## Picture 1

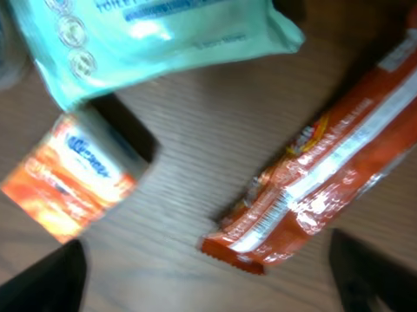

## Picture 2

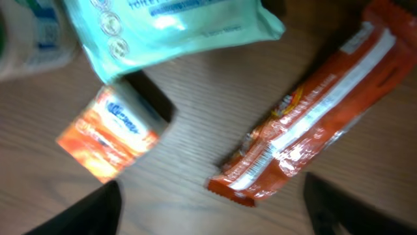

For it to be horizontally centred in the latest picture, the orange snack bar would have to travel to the left.
